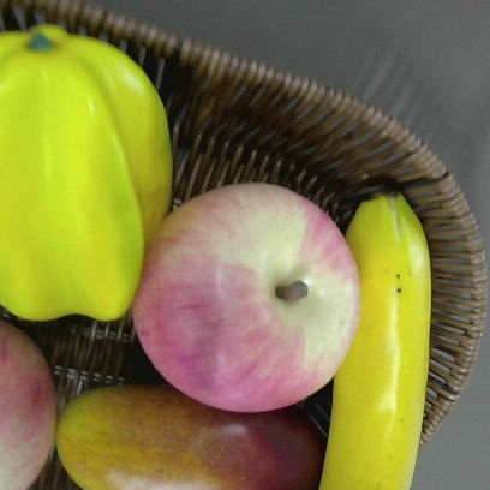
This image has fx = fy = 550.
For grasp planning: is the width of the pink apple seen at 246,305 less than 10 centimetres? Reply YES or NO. YES
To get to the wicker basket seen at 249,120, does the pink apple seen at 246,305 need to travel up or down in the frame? up
